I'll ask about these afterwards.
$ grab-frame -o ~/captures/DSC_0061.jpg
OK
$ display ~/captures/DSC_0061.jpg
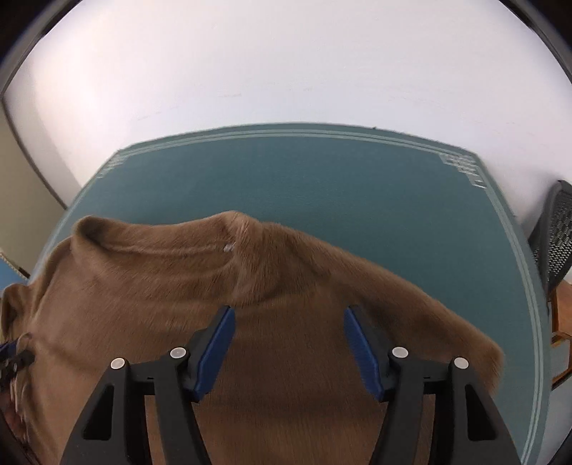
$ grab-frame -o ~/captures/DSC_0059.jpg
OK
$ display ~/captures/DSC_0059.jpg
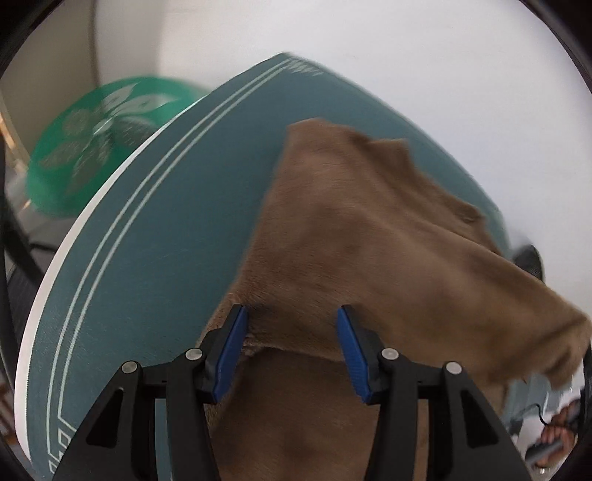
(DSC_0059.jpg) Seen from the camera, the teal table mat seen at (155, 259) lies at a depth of 137 mm.
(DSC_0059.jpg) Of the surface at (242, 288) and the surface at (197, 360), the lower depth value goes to the surface at (197, 360).
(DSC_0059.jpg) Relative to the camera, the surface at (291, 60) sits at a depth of 330 mm.
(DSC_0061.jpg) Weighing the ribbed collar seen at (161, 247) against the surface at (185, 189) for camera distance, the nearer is the ribbed collar seen at (161, 247).
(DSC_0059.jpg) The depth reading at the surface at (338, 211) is 158 mm.
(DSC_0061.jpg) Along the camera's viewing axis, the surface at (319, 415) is 108 mm out.
